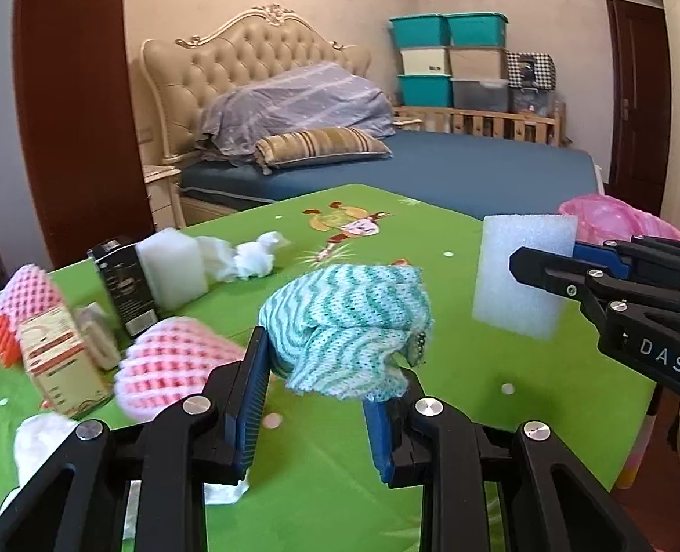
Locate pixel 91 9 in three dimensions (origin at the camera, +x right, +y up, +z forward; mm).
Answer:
(-532, 574, 470)

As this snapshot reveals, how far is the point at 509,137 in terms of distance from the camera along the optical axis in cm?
294.6

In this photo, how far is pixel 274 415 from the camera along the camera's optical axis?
0.728 feet

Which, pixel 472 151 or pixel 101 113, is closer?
pixel 101 113

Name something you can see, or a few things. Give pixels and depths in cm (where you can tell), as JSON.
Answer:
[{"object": "black box", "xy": [124, 289], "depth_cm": 26.9}, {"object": "small printed carton", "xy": [60, 370], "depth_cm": 18.7}, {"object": "crumpled green-and-white zigzag cloth", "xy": [347, 327], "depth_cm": 9.0}, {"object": "crumpled white tissue", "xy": [40, 443], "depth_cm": 11.3}, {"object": "white foam block", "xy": [173, 266], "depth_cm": 31.6}, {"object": "pink fruit net", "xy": [173, 362]}]

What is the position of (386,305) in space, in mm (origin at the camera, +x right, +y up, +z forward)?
(12, -8, 90)

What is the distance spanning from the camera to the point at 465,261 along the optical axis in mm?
395

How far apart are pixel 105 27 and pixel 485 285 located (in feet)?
2.848

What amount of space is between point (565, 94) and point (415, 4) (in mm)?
2110

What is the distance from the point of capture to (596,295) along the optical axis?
120 mm

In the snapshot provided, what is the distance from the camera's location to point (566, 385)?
219 millimetres

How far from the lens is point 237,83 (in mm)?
1952

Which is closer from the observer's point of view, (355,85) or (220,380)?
(220,380)

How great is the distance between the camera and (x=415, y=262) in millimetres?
398

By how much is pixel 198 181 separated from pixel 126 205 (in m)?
1.116

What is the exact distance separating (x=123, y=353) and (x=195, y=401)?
25.6 cm

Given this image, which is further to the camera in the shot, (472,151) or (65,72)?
(472,151)

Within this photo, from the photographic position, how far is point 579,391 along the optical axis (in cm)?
21.1
